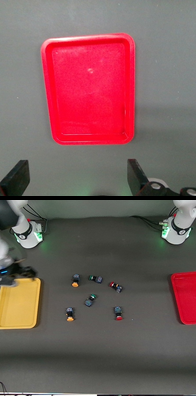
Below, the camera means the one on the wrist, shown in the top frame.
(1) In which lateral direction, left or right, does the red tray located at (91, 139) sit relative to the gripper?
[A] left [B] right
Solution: B
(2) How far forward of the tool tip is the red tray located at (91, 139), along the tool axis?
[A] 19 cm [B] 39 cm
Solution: B
